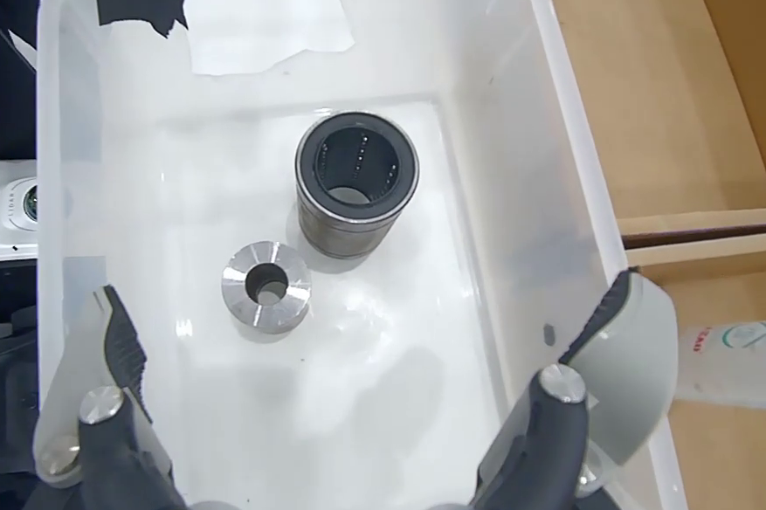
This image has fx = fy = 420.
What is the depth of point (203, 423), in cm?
21.3
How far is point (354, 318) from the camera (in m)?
0.23
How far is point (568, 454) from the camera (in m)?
0.07
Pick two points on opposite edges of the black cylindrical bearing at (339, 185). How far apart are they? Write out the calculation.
Physical size: about 5.0 cm
Edge pixels: (296, 185), (417, 185)
Size in pixels = 417 - 296 = 121 px
